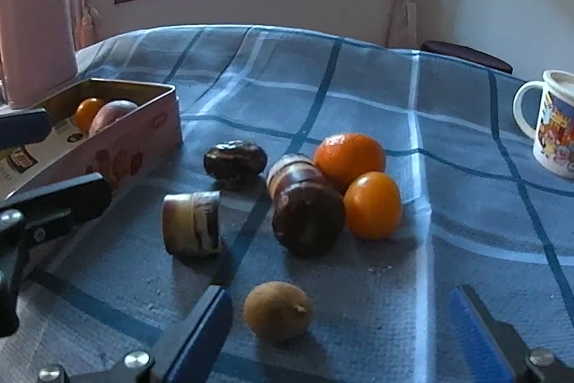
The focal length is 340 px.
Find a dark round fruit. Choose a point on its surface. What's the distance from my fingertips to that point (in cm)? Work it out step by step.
Where the fingertips would meet: at (340, 293), depth ≈ 12.9 cm
Dark round fruit: at (234, 163), depth ≈ 21.0 cm
Forward = object depth - fingertip depth = 21.0 - 12.9 = 8.1 cm
Right of the fingertips ≈ -6.8 cm
Down from the fingertips ≈ -6.1 cm
Total distance = √(forward² + right² + down²) = √(8.1² + (-6.8)² + (-6.1)²) = 12.2 cm
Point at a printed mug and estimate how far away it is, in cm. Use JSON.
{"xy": [568, 125], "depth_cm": 27.3}
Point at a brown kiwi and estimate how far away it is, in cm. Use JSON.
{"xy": [278, 311], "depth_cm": 12.9}
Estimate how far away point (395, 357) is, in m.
0.136
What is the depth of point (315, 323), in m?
0.149
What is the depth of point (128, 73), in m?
0.389
